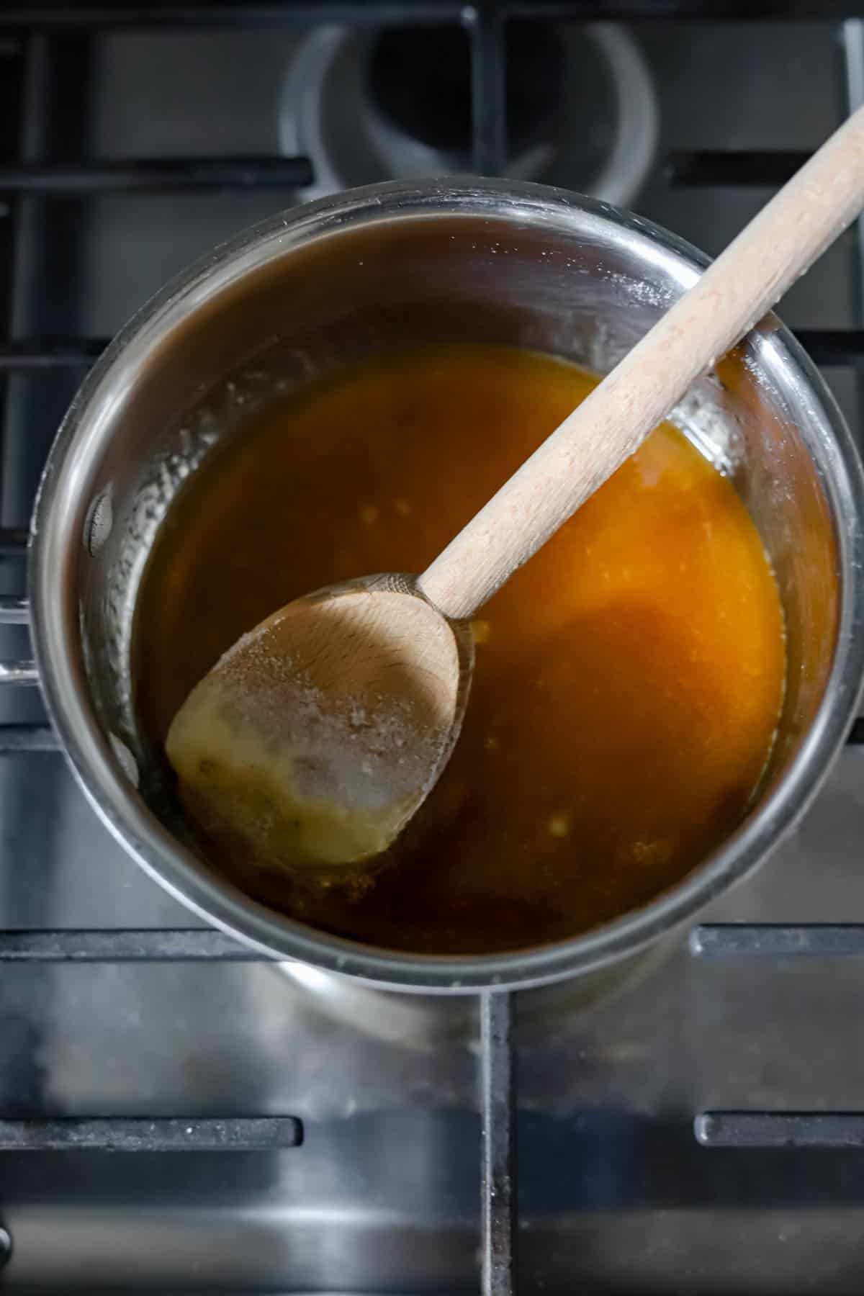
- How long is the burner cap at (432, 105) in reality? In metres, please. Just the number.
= 0.100
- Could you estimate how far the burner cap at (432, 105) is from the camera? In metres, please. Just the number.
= 0.555
